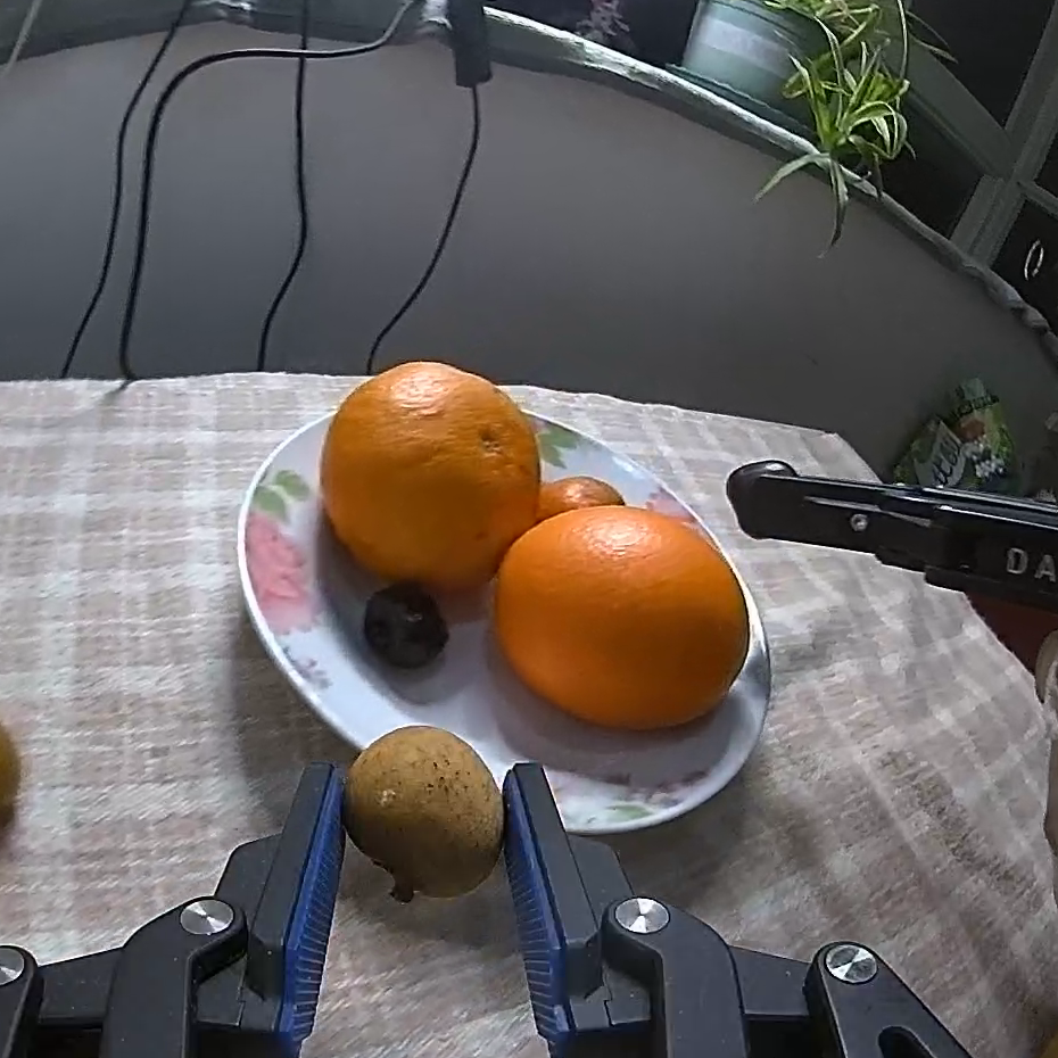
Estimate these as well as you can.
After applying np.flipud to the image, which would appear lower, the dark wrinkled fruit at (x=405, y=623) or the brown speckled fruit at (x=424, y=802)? The dark wrinkled fruit
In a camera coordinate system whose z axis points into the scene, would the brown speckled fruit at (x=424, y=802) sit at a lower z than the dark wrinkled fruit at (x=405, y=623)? Yes
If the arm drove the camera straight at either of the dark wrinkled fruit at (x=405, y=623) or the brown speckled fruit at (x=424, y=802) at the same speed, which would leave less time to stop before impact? The brown speckled fruit
